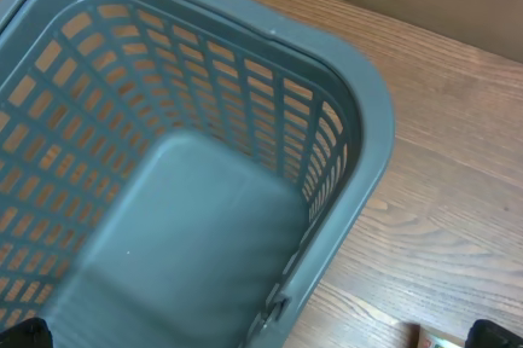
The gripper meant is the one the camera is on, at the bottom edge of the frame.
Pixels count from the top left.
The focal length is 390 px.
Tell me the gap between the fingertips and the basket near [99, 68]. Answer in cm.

approx 34.8 centimeters

